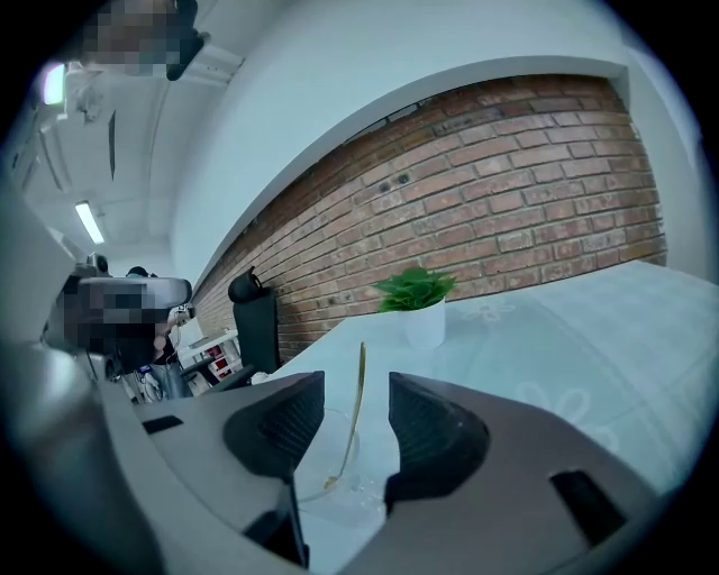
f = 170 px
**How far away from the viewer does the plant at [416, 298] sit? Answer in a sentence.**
The range from the camera to the plant at [416, 298] is 287 mm.

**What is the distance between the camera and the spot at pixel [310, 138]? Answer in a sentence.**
The distance between the lens and the spot at pixel [310, 138] is 456 mm.

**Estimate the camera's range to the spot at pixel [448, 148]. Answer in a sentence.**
In this image, the depth of the spot at pixel [448, 148] is roughly 397 mm.

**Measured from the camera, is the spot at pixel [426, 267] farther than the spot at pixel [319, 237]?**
No

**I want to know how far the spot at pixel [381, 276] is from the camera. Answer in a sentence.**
The estimated depth of the spot at pixel [381, 276] from the camera is 618 mm.

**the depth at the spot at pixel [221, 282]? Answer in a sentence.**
Looking through the camera, the spot at pixel [221, 282] is about 1337 mm away.

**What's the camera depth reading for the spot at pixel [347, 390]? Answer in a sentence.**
In this image, the depth of the spot at pixel [347, 390] is roughly 294 mm.

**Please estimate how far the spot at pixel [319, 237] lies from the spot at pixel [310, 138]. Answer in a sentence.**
Taking depth into account, the spot at pixel [319, 237] and the spot at pixel [310, 138] are 384 mm apart.

